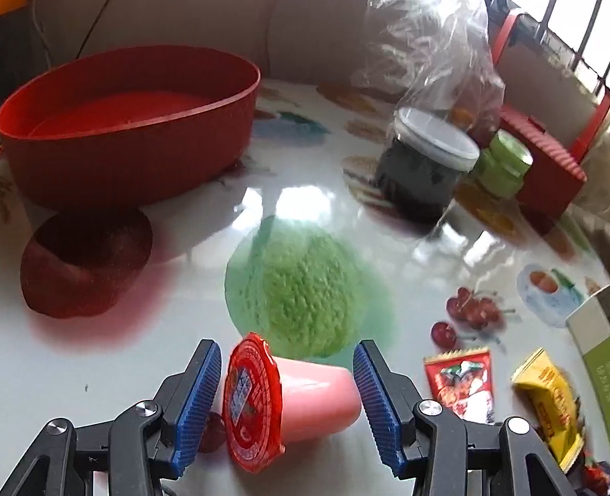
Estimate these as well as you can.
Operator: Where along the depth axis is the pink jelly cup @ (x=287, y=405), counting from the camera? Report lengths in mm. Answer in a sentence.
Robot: The pink jelly cup @ (x=287, y=405) sits about 87 mm away.
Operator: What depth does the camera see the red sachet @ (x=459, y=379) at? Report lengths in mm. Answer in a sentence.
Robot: It's roughly 133 mm from the lens.
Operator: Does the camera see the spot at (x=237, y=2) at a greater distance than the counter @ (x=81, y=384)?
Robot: yes
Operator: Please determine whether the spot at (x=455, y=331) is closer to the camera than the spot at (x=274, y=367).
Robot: no
